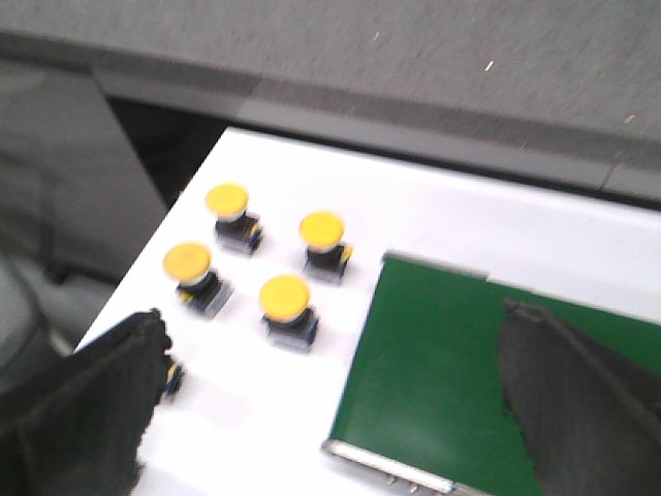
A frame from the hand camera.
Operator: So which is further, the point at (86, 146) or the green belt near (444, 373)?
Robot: point at (86, 146)
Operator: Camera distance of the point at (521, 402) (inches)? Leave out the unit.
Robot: 4.1
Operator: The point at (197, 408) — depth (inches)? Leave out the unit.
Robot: 15.9
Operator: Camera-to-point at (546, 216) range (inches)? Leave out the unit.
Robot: 19.7
